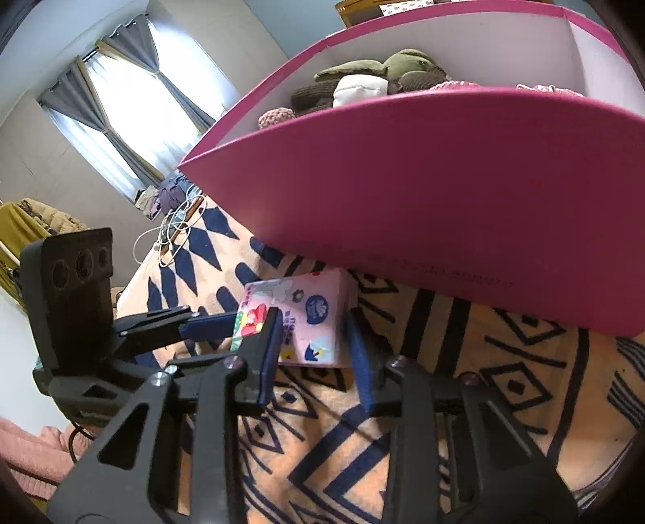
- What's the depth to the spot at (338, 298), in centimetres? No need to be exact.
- 11 centimetres
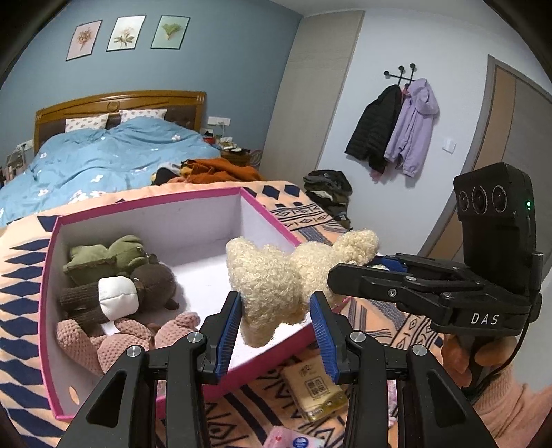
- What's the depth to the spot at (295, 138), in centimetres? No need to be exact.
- 196 centimetres
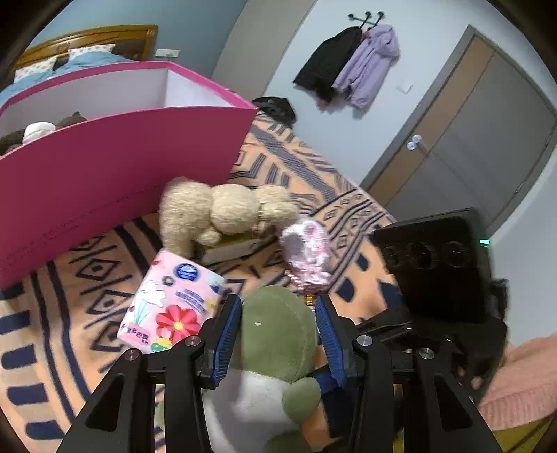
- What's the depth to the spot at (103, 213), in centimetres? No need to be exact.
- 13 centimetres
